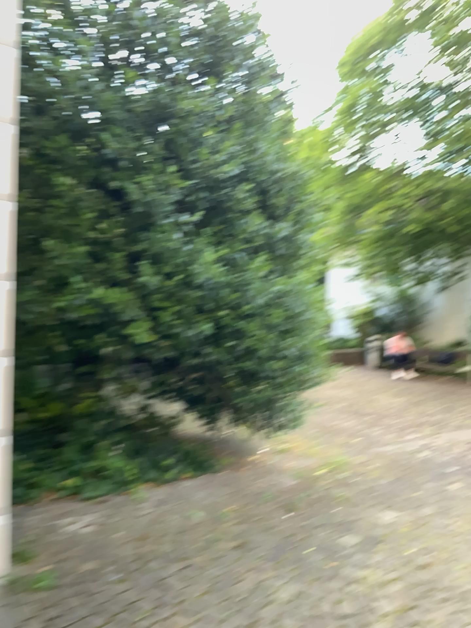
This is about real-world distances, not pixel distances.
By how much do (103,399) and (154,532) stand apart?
5.18 ft

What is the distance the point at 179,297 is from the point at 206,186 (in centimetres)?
83

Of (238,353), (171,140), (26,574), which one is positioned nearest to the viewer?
(26,574)

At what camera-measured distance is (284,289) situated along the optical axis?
4.02m

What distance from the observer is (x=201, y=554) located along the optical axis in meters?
2.88

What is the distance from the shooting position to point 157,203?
3275 mm

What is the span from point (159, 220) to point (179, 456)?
2191 millimetres

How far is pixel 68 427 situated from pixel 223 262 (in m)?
1.86

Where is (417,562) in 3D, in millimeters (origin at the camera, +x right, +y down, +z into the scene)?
(1032, 1439, 2971)

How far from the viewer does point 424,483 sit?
4430 mm

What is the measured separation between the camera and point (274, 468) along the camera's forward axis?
4.61m

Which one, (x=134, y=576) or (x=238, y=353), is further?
(x=238, y=353)

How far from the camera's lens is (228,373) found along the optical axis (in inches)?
157

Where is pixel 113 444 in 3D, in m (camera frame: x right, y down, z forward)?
(-1.02, 1.15, 4.42)

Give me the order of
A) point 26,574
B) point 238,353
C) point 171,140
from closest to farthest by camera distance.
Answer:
point 26,574, point 171,140, point 238,353

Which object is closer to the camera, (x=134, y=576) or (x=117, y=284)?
(x=134, y=576)

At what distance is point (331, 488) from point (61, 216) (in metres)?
2.87

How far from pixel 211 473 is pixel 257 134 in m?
2.72

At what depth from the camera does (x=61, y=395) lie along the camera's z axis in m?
4.29

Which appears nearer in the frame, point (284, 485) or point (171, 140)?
point (171, 140)

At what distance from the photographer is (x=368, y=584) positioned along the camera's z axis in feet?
8.74

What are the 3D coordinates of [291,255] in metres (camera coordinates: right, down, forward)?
(0.47, -0.43, 4.30)

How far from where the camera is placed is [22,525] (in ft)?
10.2
